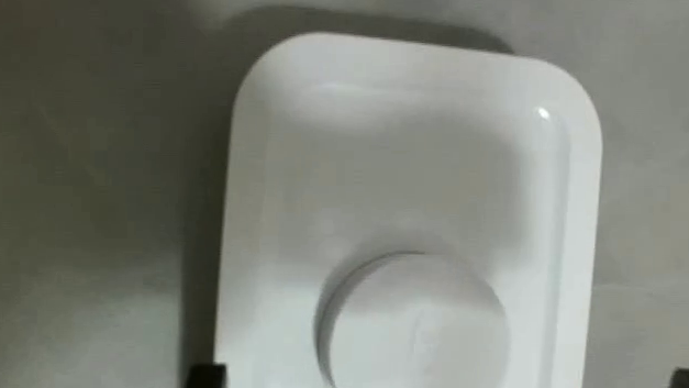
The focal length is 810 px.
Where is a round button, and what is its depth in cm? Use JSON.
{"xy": [411, 334], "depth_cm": 21.3}
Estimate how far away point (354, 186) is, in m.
0.22
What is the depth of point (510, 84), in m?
0.22
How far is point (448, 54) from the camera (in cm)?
21.9
